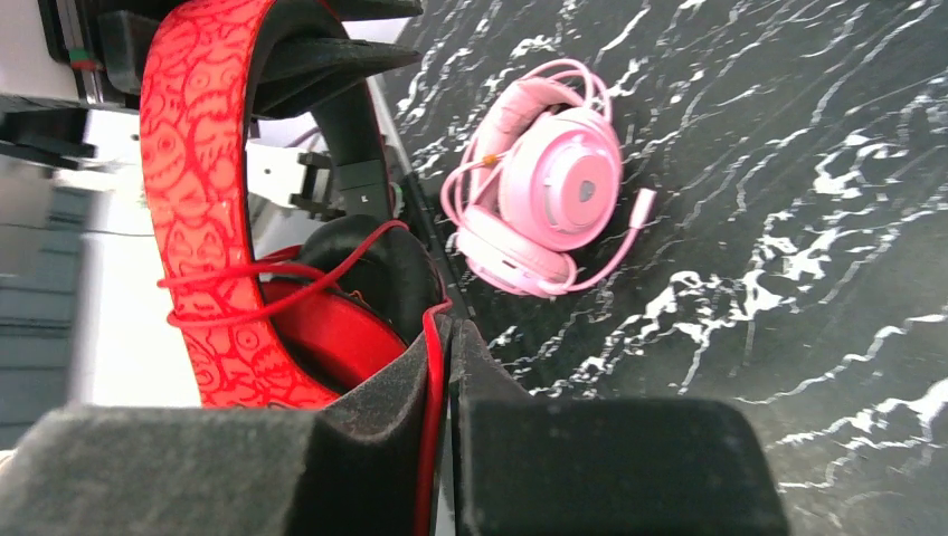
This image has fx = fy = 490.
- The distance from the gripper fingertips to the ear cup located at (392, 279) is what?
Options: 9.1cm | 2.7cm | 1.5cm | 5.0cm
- 9.1cm
